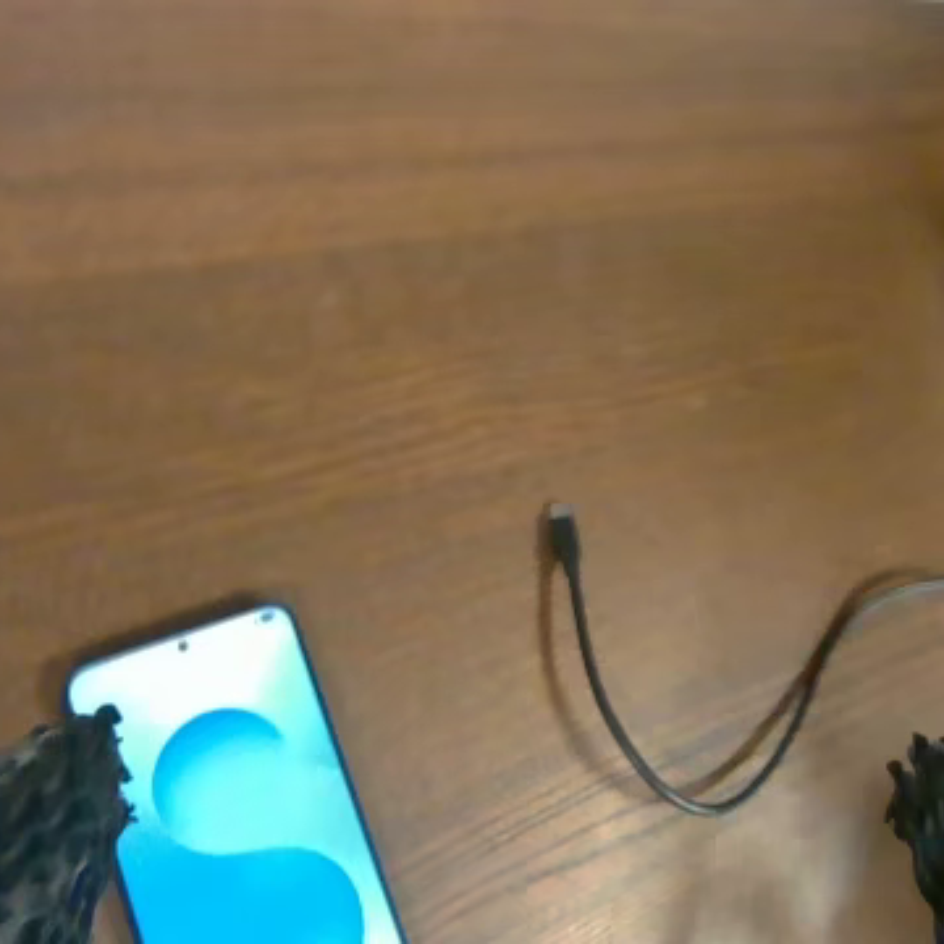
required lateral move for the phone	left
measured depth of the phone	10.7in
